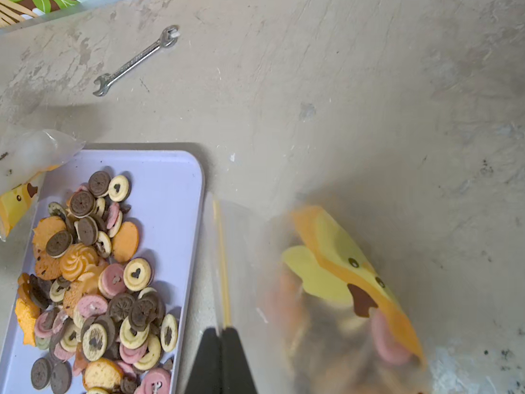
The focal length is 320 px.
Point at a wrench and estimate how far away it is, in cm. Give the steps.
Location: (167, 40)
Edge pixels: (99, 87), (177, 30)
Apparent size = √((177 - 99)² + (87 - 30)²) = 97 px
Actual size ≈ 13.6 cm
Distance = focal length × actual size / apparent size = 320 × 13.6 / 97 = 44.9 cm
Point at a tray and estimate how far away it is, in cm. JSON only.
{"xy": [163, 175], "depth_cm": 36.7}
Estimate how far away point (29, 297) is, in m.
0.388
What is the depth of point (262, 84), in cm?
33.8
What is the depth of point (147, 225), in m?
0.362
